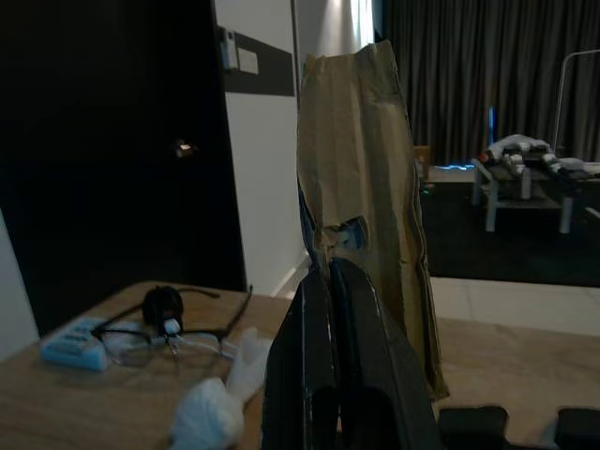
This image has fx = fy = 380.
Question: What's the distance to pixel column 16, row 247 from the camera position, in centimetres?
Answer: Roughly 71 cm.

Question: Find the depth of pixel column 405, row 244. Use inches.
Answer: Roughly 5 in.

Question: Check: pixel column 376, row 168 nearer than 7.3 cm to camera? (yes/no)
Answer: No.

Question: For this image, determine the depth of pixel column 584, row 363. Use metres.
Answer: Roughly 0.32 m.

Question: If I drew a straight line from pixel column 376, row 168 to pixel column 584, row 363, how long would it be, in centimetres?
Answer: Roughly 31 cm.

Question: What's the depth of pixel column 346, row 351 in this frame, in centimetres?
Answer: Roughly 8 cm.

